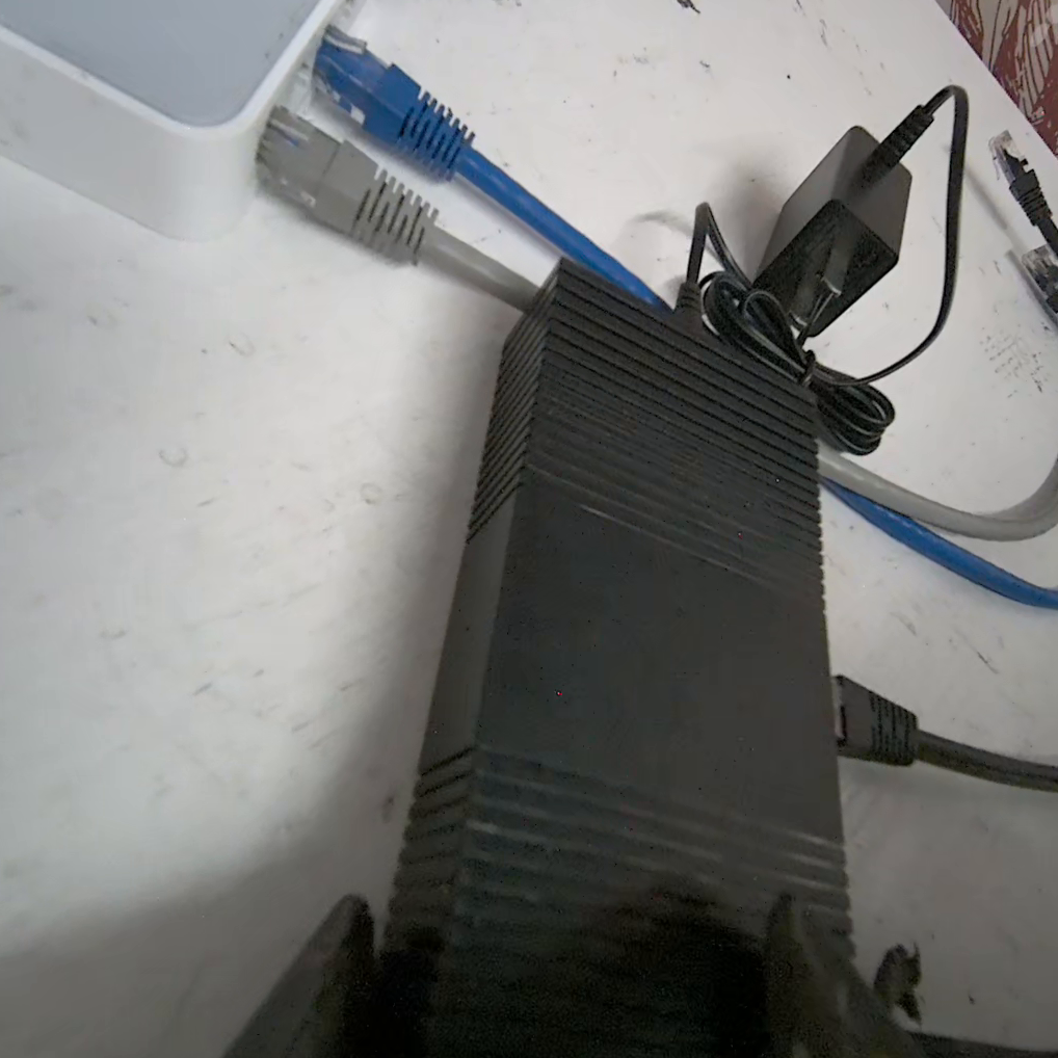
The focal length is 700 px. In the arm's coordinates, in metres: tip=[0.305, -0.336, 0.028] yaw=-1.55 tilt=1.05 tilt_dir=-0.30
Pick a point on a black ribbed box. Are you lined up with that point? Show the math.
Black ribbed box: pixel (629, 792)
Where the gripper would land if lowered vertically: (560, 933)
Offset right in the image ≈ 0.004 m
Offset up in the image ≈ 0.016 m
Image right, in the arm's axes = (cos(yaw), sin(yaw)) = (cos(-1.55), sin(-1.55)) = (0.021, -1.000)
Image up, in the arm's axes = (-sin(yaw), cos(yaw)) = (1.000, 0.021)
Move = offset right × image right + offset up × image up = 0.004 × (0.021, -1.000) + 0.016 × (1.000, 0.021) = (0.016, -0.004) m
Target = tip + move = (0.305, -0.336) + (0.016, -0.004) = (0.321, -0.340) m
Distance to move = √(0.016² + (-0.004)²) = 0.016 m
Lined up (within 0.02 m)? 0.016 < 0.02, so yes
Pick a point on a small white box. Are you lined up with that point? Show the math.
Small white box: pixel (103, 47)
Where the gripper would land if lowered vertically: (560, 933)
Offset right in the image ≈ -0.083 m
Offset up in the image ≈ 0.111 m
Image right, in the arm's axes = (cos(yaw), sin(yaw)) = (cos(-1.55), sin(-1.55)) = (0.021, -1.000)
Image up, in the arm's axes = (-sin(yaw), cos(yaw)) = (1.000, 0.021)
Move = offset right × image right + offset up × image up = -0.083 × (0.021, -1.000) + 0.111 × (1.000, 0.021) = (0.109, 0.085) m
Target = tip + move = (0.305, -0.336) + (0.109, 0.085) = (0.414, -0.251) m
Distance to move = √(0.109² + 0.085²) = 0.138 m
Lined up (within 0.02 m)? 0.138 ≥ 0.02, so no
